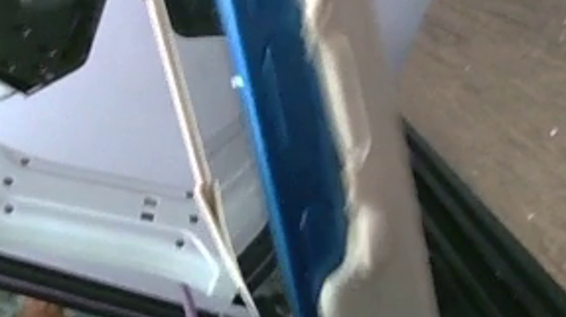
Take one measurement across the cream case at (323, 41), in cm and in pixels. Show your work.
Real size ~ 1.3 cm
Opposite edges: (235, 58), (377, 32)
Size in pixels = sqrt((377 - 235)**2 + (58 - 32)**2) = 144 px
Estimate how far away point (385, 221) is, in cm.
7.2
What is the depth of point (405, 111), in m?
0.710
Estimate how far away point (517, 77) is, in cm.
54.2
